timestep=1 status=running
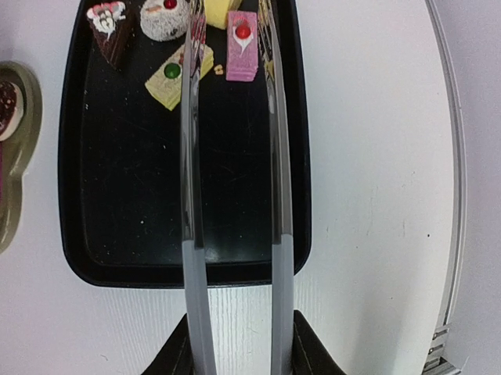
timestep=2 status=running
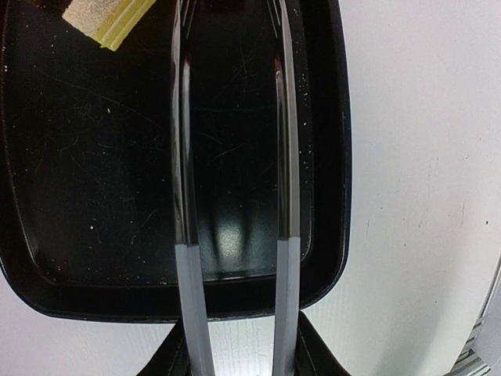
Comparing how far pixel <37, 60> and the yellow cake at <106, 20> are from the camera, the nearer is the yellow cake at <106, 20>.
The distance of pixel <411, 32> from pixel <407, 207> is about 12.7 cm.
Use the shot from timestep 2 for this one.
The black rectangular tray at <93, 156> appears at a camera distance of 14.8 cm.
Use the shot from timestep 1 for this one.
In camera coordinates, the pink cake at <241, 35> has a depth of 21.9 cm.
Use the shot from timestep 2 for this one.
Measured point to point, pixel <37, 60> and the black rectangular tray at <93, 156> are 8.3 cm apart.
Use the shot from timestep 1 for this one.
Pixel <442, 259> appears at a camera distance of 28.5 cm.
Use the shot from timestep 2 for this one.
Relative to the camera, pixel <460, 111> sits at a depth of 15.8 cm.
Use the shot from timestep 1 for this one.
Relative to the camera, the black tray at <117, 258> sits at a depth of 24.7 cm.
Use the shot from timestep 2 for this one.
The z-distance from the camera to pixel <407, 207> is 17.1 cm.
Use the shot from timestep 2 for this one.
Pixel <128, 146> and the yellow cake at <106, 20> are 7.4 cm apart.
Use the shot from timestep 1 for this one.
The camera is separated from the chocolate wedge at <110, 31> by 21.1 cm.
